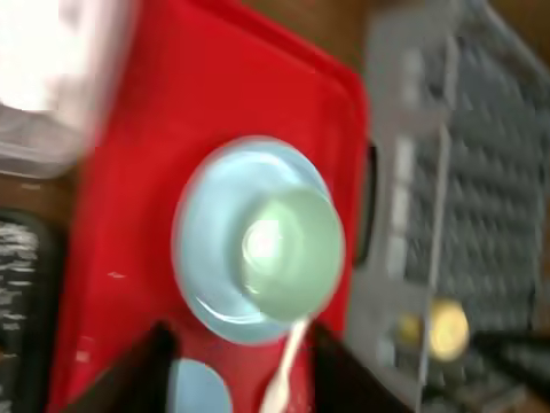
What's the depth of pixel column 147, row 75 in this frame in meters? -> 0.282 m.
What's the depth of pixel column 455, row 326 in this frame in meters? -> 0.398 m.
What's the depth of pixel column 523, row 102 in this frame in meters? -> 0.621 m.
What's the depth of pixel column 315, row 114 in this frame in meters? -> 0.405 m.
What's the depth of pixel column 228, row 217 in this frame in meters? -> 0.335 m.
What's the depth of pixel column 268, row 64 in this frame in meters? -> 0.360 m.
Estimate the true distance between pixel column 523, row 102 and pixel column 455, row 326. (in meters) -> 0.418 m.
